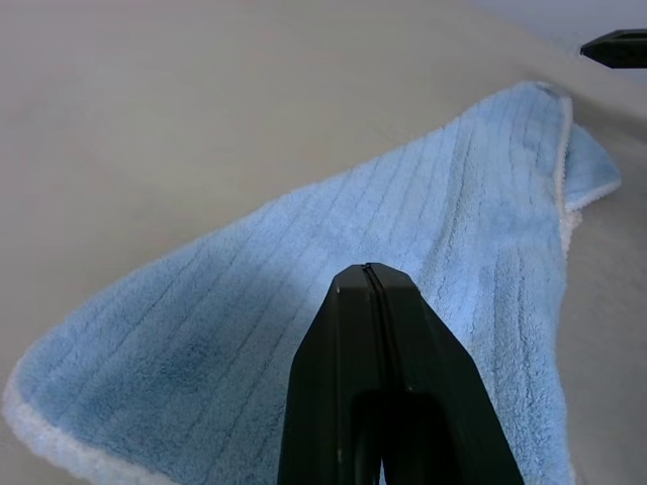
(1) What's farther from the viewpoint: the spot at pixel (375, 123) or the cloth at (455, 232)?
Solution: the spot at pixel (375, 123)
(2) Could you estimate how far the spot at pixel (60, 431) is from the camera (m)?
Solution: 0.10 m
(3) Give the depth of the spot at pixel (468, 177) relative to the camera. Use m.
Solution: 0.23 m
